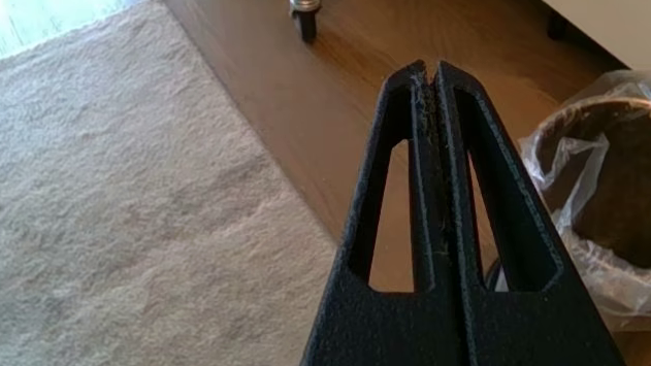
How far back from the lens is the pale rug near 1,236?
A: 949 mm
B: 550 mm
A
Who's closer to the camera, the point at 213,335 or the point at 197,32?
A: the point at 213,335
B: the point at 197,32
A
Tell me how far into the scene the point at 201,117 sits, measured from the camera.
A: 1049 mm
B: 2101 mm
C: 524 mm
A
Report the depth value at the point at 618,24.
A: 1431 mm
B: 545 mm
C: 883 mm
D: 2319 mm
C
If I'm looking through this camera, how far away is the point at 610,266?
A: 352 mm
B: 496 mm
B
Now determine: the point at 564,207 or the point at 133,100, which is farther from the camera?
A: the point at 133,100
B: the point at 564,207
A
